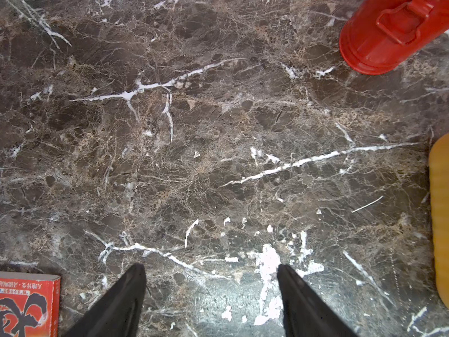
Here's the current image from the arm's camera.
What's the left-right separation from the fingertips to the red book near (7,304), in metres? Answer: left: 0.294 m
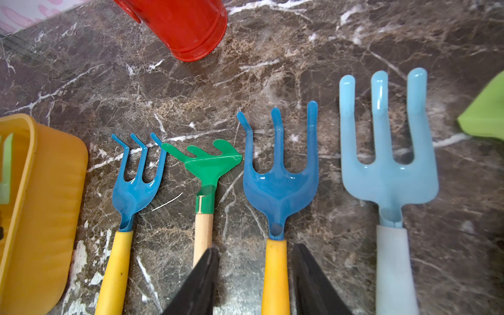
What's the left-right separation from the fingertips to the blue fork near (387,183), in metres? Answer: right: 0.104 m
